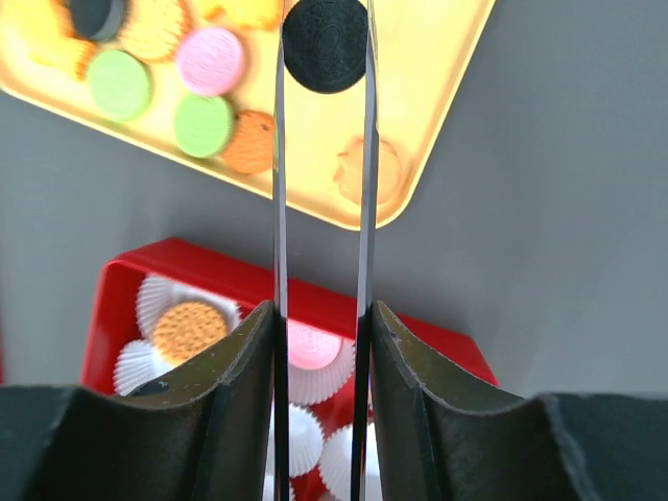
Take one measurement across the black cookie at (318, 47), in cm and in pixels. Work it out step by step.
Actual span: about 2.6 cm
Opposite edges: (283, 47), (365, 47)
Span in pixels = 365 - 283 = 82 px
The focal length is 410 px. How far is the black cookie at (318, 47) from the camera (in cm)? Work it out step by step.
Depth = focal length * actual span / span in pixels = 410 * 2.6 / 82 = 13.0 cm
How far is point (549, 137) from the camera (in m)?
0.26
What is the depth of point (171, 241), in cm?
29.0
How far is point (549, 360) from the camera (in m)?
0.29
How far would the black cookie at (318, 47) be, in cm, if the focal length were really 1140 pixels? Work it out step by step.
Depth = focal length * actual span / span in pixels = 1140 * 2.6 / 82 = 36.1 cm
